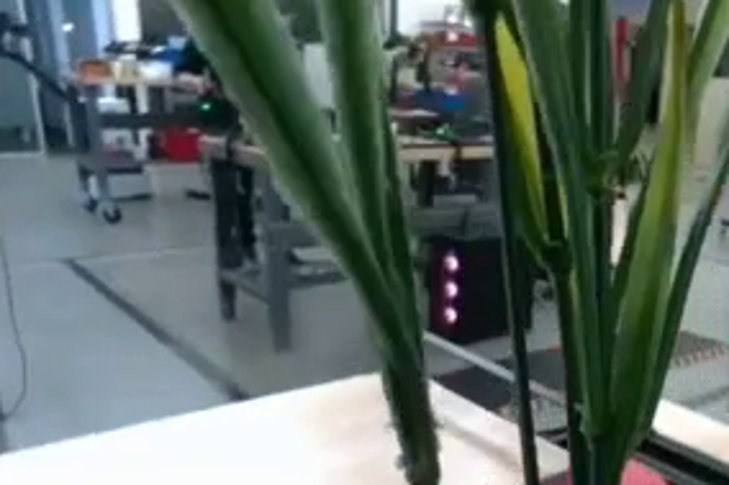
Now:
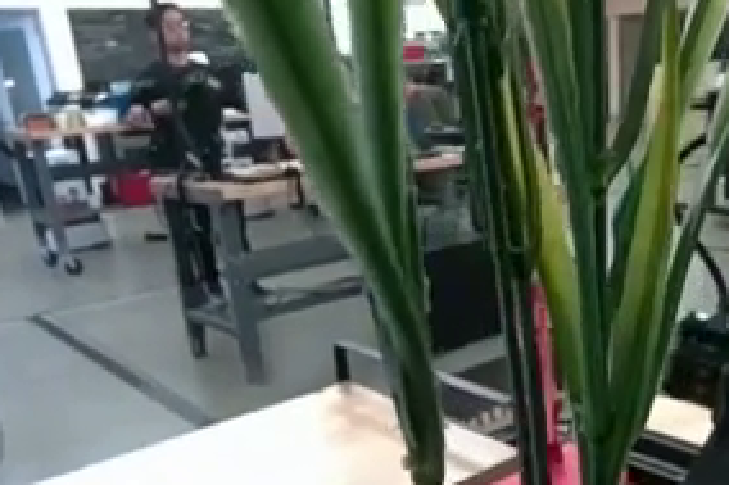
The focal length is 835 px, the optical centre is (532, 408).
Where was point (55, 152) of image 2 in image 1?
[106, 99]
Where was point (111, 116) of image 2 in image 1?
[165, 70]
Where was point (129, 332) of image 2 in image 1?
[160, 286]
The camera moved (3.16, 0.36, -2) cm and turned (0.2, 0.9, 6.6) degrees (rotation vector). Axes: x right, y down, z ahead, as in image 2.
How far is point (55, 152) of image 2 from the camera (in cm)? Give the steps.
Match in image 1: (106, 99)
Lens distortion: small
With the camera's turn undone = (106, 99) rotated by (-0.2, -0.9, -6.6) degrees = (57, 152)
Parallax in x = 57 - 55 = 2 px, too small to triangulate
Depth by eye ≈ 507.3 cm
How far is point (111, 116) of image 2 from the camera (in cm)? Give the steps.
Match in image 1: (165, 70)
Lens distortion: small
With the camera's turn undone = (165, 70) rotated by (-0.2, -0.9, -6.6) degrees = (113, 116)
Parallax in x = 113 - 111 = 2 px, too small to triangulate
Depth by eye ≈ 503.8 cm
